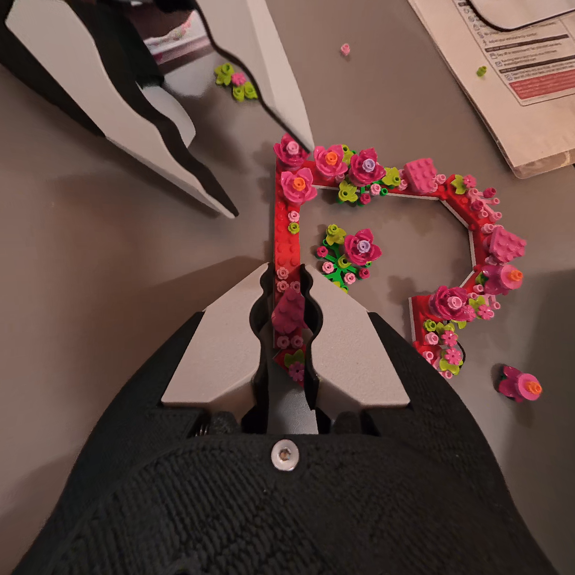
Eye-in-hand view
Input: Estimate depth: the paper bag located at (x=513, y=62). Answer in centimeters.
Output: Approximately 23.2 centimeters.
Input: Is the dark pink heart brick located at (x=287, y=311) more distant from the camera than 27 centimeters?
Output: No.
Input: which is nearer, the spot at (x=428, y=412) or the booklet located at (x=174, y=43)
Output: The spot at (x=428, y=412) is nearer the lens.
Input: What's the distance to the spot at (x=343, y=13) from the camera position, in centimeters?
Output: 21.3 centimeters from the camera.
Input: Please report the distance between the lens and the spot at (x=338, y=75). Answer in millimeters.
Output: I'd say 199 millimeters.
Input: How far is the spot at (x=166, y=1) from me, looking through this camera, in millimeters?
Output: Depth: 92 millimeters.
